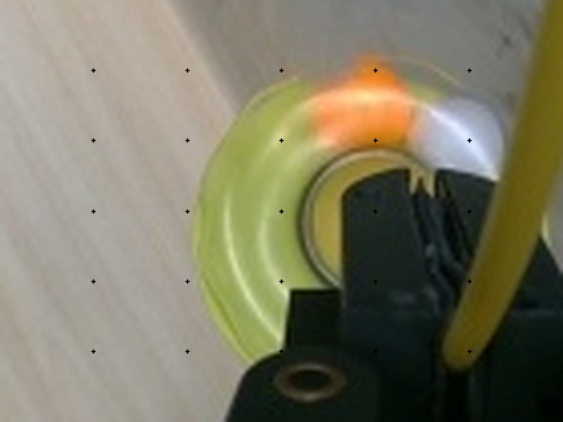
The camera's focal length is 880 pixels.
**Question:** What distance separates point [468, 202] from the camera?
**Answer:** about 11.7 centimetres

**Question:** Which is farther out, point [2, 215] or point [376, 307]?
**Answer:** point [2, 215]

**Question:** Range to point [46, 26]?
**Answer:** about 43.1 centimetres

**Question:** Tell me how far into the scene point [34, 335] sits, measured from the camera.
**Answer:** about 43.4 centimetres

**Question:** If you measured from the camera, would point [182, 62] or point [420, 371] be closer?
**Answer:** point [420, 371]

